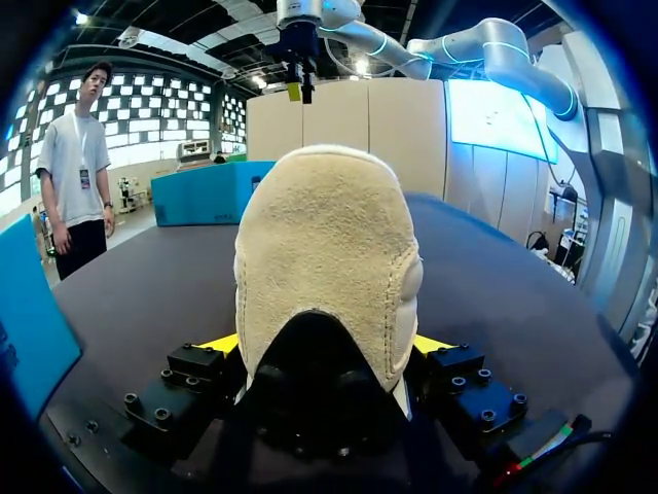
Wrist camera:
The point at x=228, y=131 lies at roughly 5.10 m from the camera.
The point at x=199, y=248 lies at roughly 0.33 m from the camera.
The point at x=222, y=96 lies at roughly 4.64 m from the camera.
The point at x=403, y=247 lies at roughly 0.08 m from the camera.
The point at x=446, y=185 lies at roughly 1.91 m from the camera.
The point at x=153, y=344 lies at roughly 0.13 m from the camera.
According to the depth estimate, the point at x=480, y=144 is 1.39 m from the camera.
